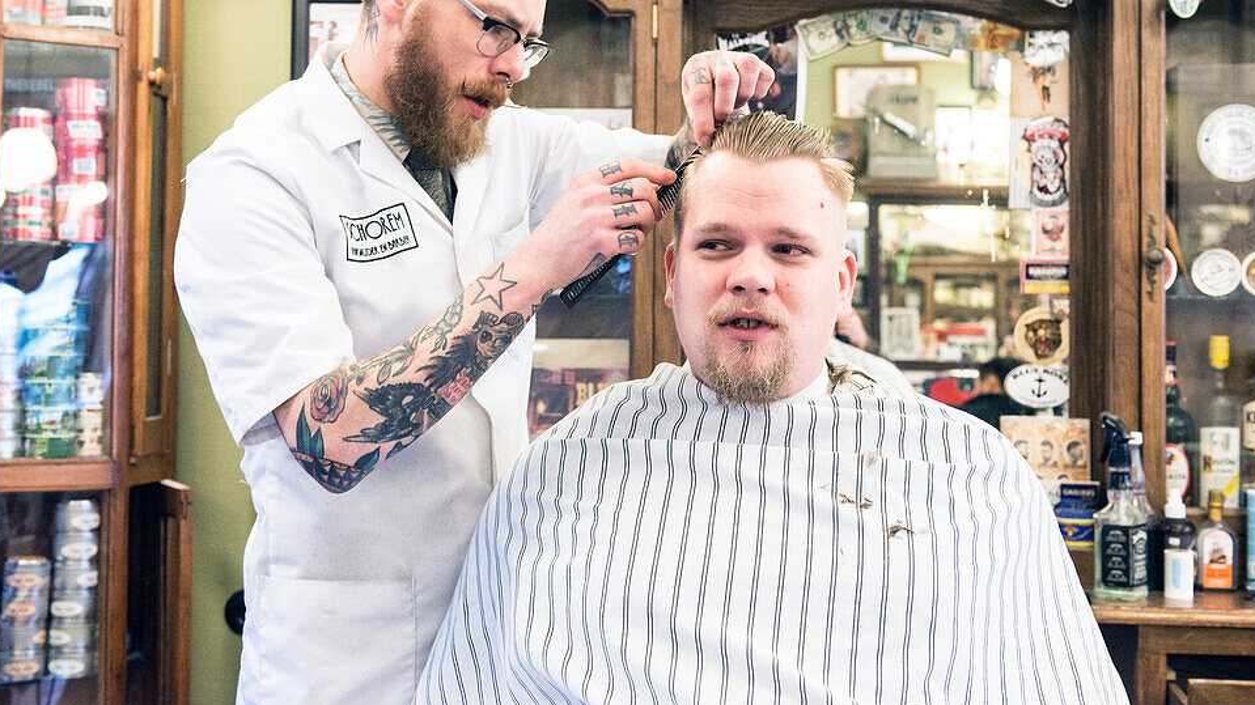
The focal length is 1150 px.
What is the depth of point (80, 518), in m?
2.414
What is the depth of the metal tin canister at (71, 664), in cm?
241.4
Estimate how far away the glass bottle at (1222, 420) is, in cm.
236.3
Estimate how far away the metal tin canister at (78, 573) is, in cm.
242.0
